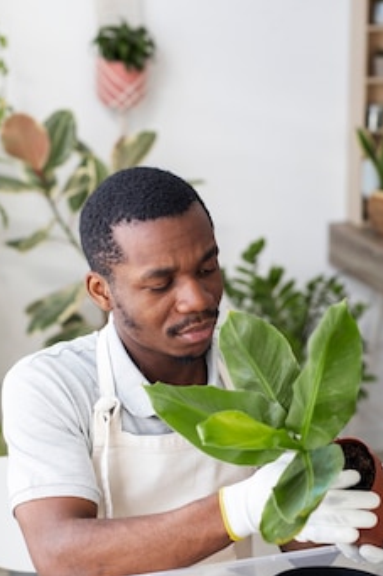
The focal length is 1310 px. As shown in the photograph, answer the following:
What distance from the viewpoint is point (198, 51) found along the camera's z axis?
3.88m

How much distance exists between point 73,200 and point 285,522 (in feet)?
7.67

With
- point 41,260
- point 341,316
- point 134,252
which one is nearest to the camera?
point 341,316

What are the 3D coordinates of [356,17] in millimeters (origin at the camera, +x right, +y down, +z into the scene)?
(497, -809, 3997)

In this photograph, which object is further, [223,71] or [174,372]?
[223,71]

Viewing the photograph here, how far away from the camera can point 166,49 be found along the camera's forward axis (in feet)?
12.6

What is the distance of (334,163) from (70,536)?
2775 mm

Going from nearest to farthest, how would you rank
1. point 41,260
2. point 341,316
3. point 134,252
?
1. point 341,316
2. point 134,252
3. point 41,260

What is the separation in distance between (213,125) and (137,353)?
232 centimetres

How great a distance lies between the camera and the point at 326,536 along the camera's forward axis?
1.31 meters

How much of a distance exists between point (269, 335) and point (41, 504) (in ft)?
1.34

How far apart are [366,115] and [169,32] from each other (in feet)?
2.18

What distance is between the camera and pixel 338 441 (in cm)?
136

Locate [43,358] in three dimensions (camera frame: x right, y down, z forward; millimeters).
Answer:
(-193, 92, 1708)

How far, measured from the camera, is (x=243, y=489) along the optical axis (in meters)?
1.38

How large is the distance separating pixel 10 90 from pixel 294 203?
0.95 meters

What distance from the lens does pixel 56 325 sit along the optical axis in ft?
12.2

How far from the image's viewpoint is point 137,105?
151 inches

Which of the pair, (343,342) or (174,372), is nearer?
(343,342)

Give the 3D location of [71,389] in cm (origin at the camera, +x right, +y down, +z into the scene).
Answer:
(-15, 13, 168)

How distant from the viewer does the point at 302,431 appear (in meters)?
1.22

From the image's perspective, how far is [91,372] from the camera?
1707mm

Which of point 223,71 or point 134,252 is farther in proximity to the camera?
point 223,71
